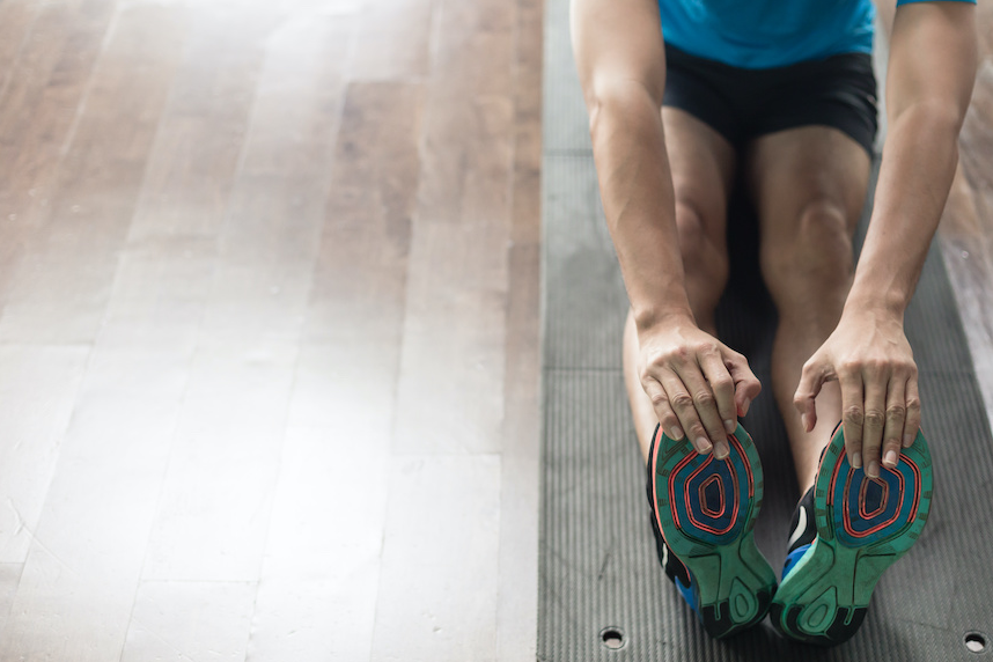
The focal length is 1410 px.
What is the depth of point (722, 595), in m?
1.55
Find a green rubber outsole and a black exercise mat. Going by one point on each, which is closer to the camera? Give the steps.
Green rubber outsole: at (728, 556), depth ≈ 153.6 cm
Black exercise mat: at (613, 502), depth ≈ 173.4 cm
Compare the depths: 153.6 < 173.4
Closer: green rubber outsole
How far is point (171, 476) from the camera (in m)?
1.80
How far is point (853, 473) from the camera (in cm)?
148.9
